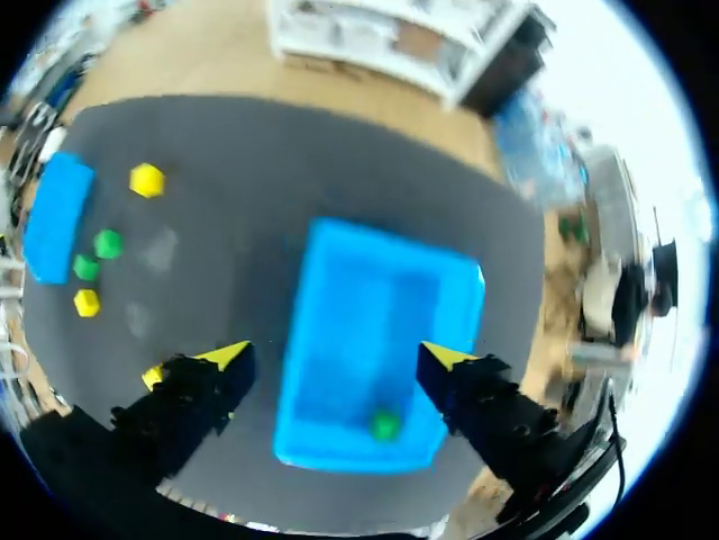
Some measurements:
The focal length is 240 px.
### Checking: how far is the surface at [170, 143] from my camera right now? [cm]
In this image, the depth of the surface at [170, 143] is roughly 25.5 centimetres.

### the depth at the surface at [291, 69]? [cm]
From the lens, the surface at [291, 69] is about 111.0 centimetres away.

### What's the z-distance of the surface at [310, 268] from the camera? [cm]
The camera's distance to the surface at [310, 268] comes out to 20.0 centimetres.

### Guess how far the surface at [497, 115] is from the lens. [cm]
The camera is separated from the surface at [497, 115] by 110.3 centimetres.

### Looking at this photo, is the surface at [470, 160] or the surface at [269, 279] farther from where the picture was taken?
As for the surface at [470, 160] and the surface at [269, 279], the farther away is the surface at [470, 160].

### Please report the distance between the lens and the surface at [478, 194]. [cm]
The distance from the camera to the surface at [478, 194] is 30.3 centimetres.

